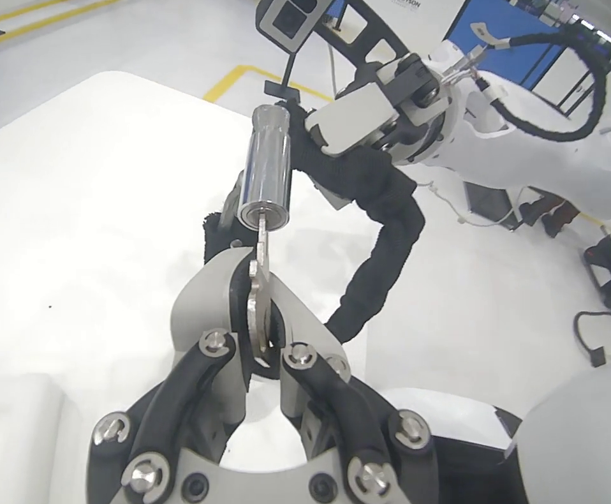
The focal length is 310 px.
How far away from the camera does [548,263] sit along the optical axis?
88.66 inches

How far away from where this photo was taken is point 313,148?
0.132m

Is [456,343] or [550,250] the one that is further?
[550,250]

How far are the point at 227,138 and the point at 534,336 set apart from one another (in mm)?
1920

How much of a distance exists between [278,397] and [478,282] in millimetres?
1849

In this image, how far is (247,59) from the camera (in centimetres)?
265.7

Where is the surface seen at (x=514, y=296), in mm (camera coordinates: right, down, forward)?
(1195, 258, 1882)

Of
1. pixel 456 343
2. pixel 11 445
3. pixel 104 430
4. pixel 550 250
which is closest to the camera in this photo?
pixel 104 430

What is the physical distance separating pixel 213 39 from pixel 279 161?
330.4 centimetres

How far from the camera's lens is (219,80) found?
7.445 feet

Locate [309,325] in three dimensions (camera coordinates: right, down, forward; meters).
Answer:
(0.002, 0.025, 0.104)

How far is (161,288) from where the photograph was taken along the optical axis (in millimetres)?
325

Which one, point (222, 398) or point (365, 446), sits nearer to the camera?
point (365, 446)

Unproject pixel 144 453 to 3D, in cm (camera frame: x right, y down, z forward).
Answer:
(-3.3, 4.2, 5.5)

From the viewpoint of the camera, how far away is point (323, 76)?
2.966 meters

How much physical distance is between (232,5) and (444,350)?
4.025 m

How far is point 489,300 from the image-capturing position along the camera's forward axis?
70.45 inches

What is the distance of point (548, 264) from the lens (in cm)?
225.2

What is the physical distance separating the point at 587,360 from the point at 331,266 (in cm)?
211.8

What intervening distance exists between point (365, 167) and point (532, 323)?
210.5 centimetres

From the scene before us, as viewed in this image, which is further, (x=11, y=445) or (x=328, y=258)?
(x=328, y=258)

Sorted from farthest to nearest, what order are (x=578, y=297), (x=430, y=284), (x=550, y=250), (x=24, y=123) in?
(x=550, y=250) > (x=578, y=297) > (x=430, y=284) > (x=24, y=123)

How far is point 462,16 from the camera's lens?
3.290 metres
